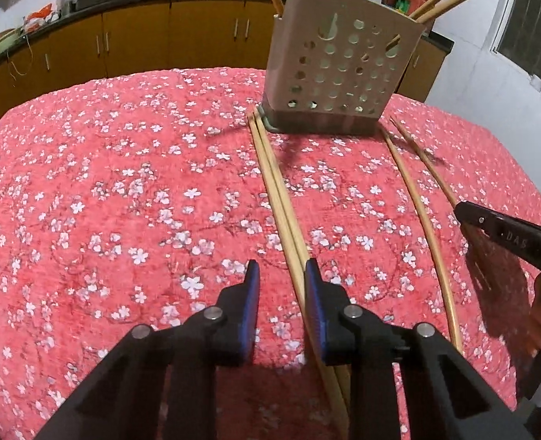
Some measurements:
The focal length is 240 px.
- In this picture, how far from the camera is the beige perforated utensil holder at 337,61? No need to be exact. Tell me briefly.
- Looks like 17cm.
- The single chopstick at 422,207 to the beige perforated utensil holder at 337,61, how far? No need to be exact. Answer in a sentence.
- My estimate is 15cm.
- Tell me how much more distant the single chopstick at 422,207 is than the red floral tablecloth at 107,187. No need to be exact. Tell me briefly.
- 3cm behind.
